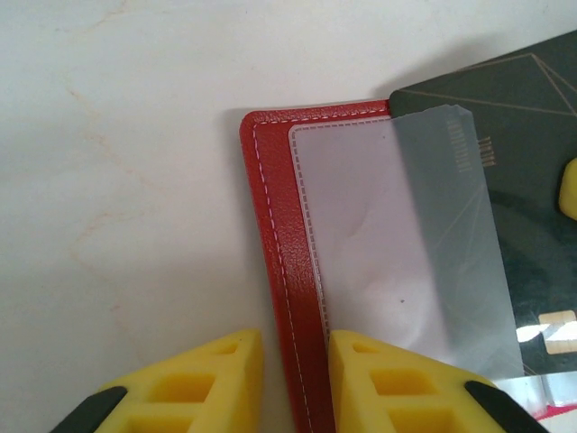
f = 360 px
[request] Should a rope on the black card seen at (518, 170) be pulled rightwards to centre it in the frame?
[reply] No
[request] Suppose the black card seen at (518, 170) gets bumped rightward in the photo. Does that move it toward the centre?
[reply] No
